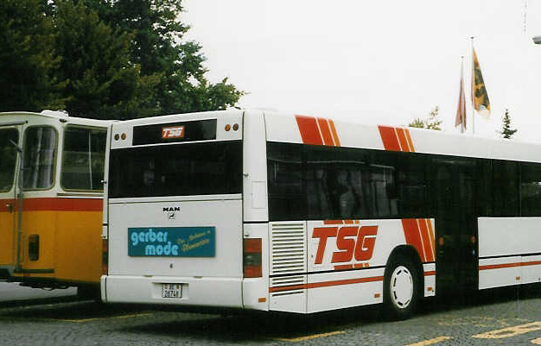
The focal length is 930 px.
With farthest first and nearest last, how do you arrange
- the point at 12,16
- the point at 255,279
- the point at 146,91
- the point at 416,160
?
1. the point at 146,91
2. the point at 12,16
3. the point at 416,160
4. the point at 255,279

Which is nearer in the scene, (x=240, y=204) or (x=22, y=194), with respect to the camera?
(x=240, y=204)

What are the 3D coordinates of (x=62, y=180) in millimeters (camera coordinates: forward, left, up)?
(13404, 2961, -110)

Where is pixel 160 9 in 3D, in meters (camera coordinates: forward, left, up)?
(28.35, 3.34, 4.96)

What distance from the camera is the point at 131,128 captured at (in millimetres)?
12060

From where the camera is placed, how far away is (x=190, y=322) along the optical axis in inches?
517

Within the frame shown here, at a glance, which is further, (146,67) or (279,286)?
(146,67)

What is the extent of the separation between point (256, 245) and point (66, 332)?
9.77ft

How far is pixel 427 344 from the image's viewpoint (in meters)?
10.2

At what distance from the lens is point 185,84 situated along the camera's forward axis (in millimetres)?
30042

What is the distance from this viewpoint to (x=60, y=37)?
26.6 meters

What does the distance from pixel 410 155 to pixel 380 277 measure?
187 centimetres

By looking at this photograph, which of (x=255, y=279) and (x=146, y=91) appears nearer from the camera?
(x=255, y=279)

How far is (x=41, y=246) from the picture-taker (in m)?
13.2

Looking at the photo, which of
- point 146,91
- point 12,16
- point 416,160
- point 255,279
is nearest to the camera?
point 255,279

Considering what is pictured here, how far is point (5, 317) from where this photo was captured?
1396 centimetres

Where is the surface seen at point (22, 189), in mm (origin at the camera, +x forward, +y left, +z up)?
(13468, 3550, -234)

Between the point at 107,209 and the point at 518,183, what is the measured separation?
7.20 metres

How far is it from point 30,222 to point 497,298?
26.1 feet

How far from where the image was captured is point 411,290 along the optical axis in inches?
511

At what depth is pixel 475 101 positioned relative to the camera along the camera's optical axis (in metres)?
27.1

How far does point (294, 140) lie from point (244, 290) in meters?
1.93

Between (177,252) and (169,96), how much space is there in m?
19.0
